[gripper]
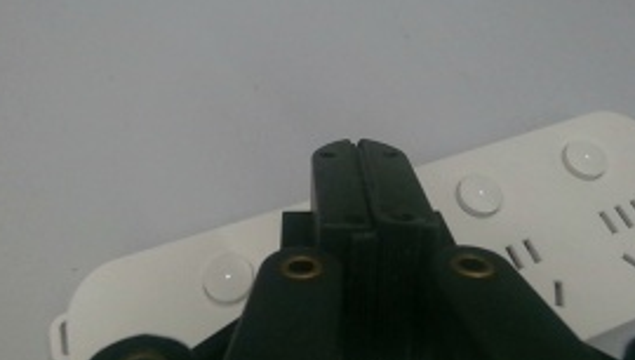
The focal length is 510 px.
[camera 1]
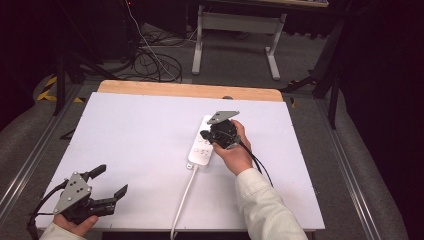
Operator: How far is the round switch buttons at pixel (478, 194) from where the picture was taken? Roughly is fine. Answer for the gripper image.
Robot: approx. 167 mm
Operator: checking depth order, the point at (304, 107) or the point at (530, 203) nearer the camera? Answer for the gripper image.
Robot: the point at (530, 203)
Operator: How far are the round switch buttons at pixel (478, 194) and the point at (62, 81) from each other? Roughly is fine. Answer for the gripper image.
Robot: approx. 176 mm
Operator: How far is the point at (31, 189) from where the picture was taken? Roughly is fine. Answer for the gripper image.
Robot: approx. 191 mm
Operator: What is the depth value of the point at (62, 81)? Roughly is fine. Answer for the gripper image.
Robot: approx. 215 mm
